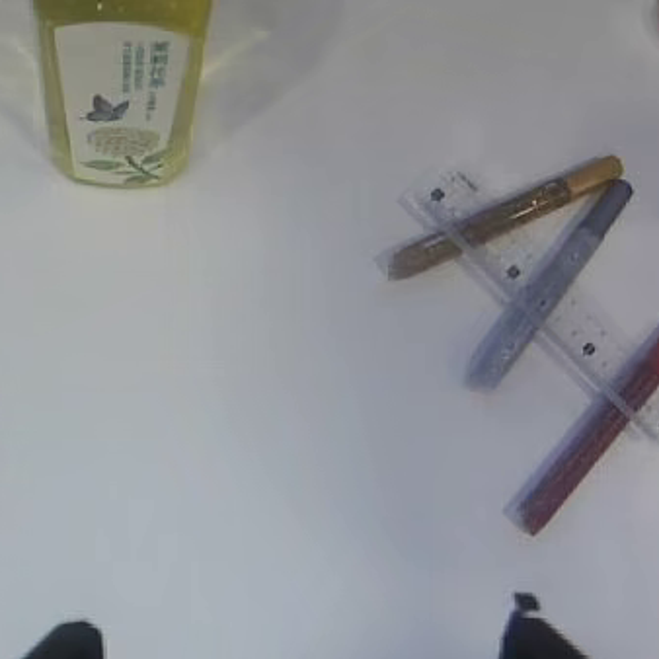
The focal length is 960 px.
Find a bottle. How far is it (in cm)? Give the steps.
Position in the image: (119, 59)
Endpoints: (45, 93), (195, 93)
Size in the image = 195 − 45 = 150 px
Actual size ≈ 5.4 cm
Distance from the camera = focal length × actual size ÷ size in the image = 960 × 5.4 ÷ 150 = 34.6 cm
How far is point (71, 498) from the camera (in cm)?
40.2
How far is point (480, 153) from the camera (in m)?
0.464
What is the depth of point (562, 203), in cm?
45.9
